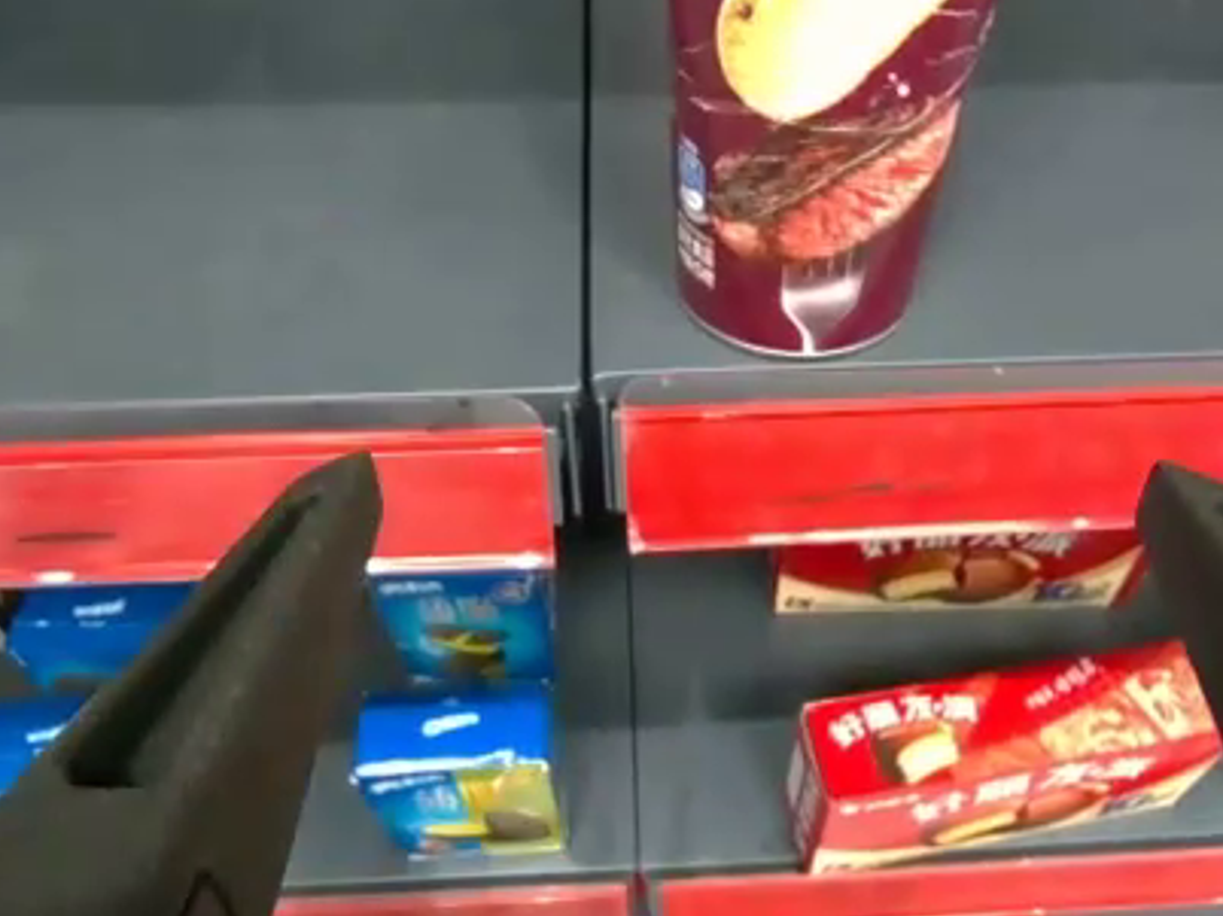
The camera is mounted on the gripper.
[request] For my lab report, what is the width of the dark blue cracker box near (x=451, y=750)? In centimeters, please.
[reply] Around 9.1 cm across.
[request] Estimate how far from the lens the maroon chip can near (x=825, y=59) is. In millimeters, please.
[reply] 192 mm or so.
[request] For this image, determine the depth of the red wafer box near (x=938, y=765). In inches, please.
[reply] Close to 19.3 in.
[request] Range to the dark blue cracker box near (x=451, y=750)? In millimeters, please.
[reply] About 469 mm.
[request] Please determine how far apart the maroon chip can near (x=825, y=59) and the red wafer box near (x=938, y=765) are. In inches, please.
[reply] About 14.8 in, straight-line.
